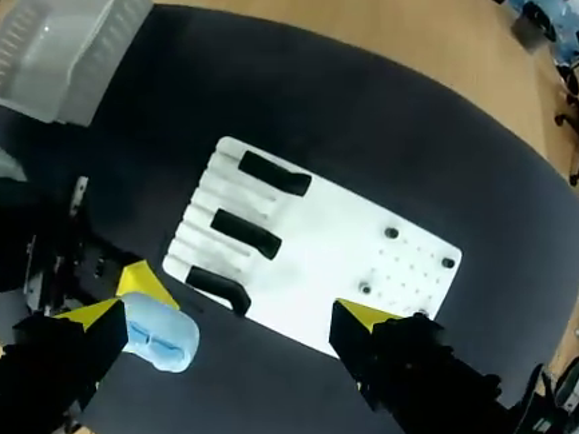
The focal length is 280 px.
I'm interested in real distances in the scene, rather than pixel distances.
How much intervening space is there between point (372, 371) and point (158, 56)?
0.375 metres

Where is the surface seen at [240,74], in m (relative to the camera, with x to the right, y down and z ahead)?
(-0.051, -0.160, 0.285)

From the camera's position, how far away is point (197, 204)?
0.908ft

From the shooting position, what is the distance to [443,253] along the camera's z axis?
10.89 inches

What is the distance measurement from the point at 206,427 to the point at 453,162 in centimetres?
43.7

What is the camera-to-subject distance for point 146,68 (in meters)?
0.285

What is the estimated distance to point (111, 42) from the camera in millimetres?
249

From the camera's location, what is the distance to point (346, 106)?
0.284m

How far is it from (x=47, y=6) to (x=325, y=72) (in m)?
0.527

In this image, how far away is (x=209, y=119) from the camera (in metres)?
0.284

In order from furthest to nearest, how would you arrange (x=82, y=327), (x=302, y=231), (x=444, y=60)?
(x=444, y=60), (x=302, y=231), (x=82, y=327)

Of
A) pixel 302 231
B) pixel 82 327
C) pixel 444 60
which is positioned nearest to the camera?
pixel 82 327

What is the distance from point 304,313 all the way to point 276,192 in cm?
12.4

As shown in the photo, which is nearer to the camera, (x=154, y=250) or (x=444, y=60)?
(x=154, y=250)

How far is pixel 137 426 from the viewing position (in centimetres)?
27.7

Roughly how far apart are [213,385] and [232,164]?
0.251m

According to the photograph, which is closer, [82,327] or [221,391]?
[82,327]

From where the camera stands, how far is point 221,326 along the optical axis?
0.920 ft

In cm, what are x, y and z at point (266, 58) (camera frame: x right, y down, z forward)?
(-2.0, -18.0, 28.5)

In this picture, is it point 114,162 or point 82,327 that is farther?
point 114,162

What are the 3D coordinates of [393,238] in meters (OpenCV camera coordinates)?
(0.107, 0.022, 0.275)

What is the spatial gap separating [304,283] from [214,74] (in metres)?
0.248

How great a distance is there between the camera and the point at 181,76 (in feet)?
0.934
